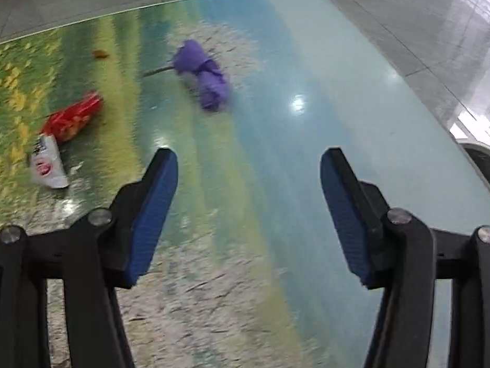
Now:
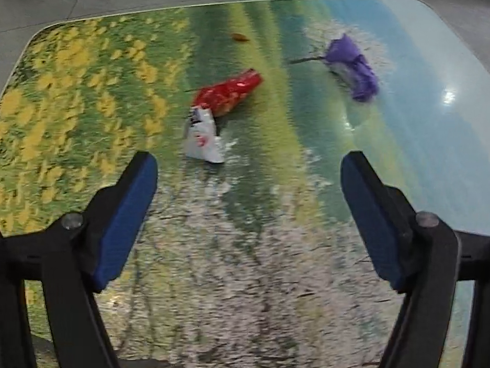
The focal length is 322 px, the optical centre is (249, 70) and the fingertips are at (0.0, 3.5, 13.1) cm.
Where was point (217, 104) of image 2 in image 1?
[60, 130]
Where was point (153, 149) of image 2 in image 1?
[15, 177]
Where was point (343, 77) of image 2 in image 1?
[194, 87]
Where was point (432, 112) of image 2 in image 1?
[297, 115]
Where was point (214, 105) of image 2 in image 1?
[58, 131]
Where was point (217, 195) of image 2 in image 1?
[62, 219]
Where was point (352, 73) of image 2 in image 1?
[199, 82]
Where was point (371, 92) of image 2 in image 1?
[219, 101]
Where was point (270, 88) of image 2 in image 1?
[119, 106]
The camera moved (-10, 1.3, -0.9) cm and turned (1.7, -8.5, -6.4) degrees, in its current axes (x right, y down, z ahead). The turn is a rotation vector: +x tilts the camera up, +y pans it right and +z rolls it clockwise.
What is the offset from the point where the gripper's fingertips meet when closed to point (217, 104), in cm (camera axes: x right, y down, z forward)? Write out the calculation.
Same point in image 1: (60, 130)
Lens distortion: too large to triangulate
Estimated depth ≈ 26.3 cm
Right of the camera = (x - centre x) · depth / focal length = (217 - 249) · 26.3 / 322 = -2.6 cm
Down from the camera = (y - centre y) · depth / focal length = (104 - 70) · 26.3 / 322 = 2.8 cm
From the fingertips = (right, down, depth) - fingertips = (-2.6, 2.8, 26.3) - (0.0, 3.5, 13.1) = (-2.6, -0.7, 13.2) cm
Would closing now pinch that exact spot? no
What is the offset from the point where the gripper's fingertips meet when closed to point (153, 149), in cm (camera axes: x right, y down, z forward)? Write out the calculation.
Same point in image 1: (15, 177)
Lens distortion: too large to triangulate
Estimated depth ≈ 24.8 cm
Right of the camera ≈ -7.8 cm
Down from the camera ≈ 6.4 cm
From the fingertips = (right, down, depth) - fingertips = (-7.8, 6.4, 24.8) - (0.0, 3.5, 13.1) = (-7.8, 2.9, 11.7) cm
Would closing now pinch that exact spot? no
